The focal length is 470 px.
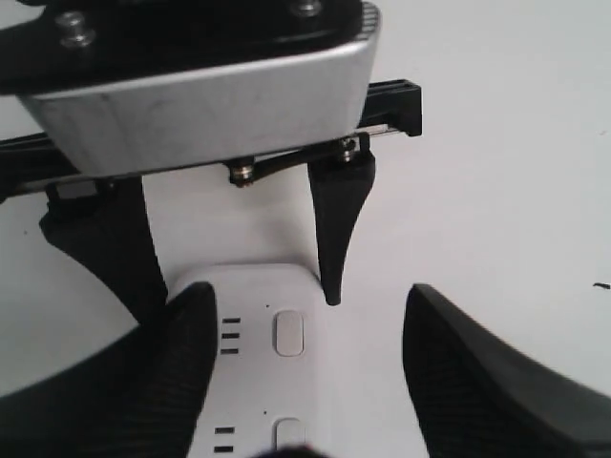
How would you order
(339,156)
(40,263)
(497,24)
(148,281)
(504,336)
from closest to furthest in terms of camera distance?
1. (339,156)
2. (148,281)
3. (504,336)
4. (40,263)
5. (497,24)

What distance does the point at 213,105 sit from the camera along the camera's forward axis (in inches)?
3.68

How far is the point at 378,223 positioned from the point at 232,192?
8.2 cm

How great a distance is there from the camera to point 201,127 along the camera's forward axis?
9.7cm

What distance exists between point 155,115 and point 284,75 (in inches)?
1.05

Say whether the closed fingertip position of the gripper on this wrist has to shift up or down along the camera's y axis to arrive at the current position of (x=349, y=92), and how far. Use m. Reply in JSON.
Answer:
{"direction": "up", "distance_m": 0.058}

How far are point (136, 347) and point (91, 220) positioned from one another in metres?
0.100

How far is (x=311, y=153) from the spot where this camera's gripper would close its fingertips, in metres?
0.073

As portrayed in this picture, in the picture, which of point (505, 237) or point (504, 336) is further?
point (505, 237)

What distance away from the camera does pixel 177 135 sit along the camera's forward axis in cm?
9.7

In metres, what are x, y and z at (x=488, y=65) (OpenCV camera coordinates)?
(0.117, -0.092, 0.303)

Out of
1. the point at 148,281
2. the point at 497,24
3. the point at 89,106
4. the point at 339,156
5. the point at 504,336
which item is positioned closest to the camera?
the point at 89,106

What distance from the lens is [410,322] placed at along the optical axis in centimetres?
11.4

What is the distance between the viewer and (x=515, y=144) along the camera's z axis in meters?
0.274

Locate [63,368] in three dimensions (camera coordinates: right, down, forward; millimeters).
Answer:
(-112, 74, 220)

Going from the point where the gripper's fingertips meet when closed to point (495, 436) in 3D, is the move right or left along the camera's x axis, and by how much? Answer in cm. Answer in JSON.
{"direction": "right", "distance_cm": 2.6}

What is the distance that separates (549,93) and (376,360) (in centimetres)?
19.8

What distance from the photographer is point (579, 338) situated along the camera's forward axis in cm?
22.1

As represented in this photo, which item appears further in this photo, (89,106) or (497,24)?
(497,24)

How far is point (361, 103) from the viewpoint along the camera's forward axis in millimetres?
103

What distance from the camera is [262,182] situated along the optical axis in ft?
0.868

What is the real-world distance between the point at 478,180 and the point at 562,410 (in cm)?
21.4

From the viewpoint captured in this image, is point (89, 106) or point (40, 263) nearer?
point (89, 106)

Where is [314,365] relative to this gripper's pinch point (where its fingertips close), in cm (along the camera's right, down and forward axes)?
(0.2, 3.0, 7.0)

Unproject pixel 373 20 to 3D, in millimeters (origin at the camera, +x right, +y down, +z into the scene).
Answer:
(14, -38, 95)

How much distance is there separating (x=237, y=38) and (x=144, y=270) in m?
0.131

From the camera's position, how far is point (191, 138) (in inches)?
3.87
